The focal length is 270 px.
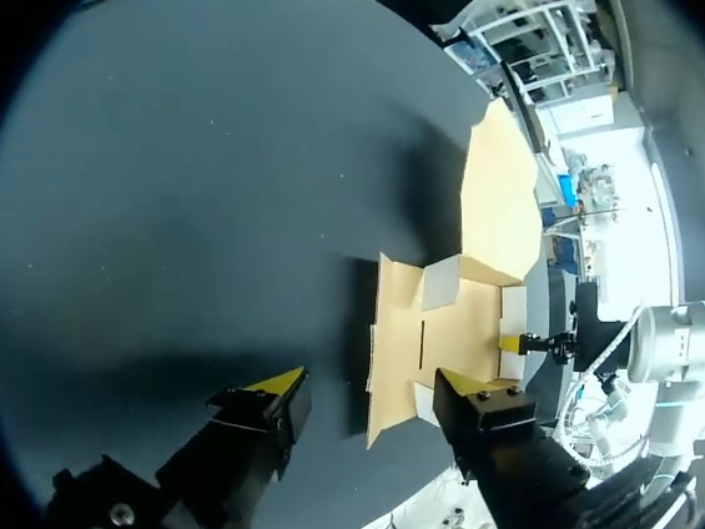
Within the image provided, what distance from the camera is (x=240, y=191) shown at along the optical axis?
143 mm

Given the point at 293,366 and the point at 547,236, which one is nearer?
the point at 293,366

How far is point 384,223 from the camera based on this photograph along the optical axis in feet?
0.69

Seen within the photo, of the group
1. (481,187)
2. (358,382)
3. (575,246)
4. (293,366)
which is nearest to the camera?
(293,366)

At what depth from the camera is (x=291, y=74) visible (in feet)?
0.56

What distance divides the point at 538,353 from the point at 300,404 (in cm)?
64.5

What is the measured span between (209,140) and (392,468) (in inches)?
11.63

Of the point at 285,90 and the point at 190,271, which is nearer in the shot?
the point at 190,271

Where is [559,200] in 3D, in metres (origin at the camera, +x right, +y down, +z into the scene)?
(1.544, -0.520, 1.487)

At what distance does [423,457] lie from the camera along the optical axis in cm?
21.1

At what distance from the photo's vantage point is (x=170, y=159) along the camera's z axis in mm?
117

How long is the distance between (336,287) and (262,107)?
0.14 m

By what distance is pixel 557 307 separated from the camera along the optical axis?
0.88 meters

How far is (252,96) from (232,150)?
49 mm

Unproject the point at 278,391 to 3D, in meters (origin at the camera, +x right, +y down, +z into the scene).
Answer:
(-0.029, 0.048, 0.091)

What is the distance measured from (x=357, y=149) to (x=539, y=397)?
131.1 cm

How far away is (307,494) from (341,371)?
104mm

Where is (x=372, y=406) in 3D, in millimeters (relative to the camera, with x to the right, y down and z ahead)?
(13, 102, 170)

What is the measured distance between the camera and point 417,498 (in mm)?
1196

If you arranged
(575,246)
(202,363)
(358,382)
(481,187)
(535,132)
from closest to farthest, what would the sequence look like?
(202,363)
(358,382)
(481,187)
(535,132)
(575,246)

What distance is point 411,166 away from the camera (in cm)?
24.3

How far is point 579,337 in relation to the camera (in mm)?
222
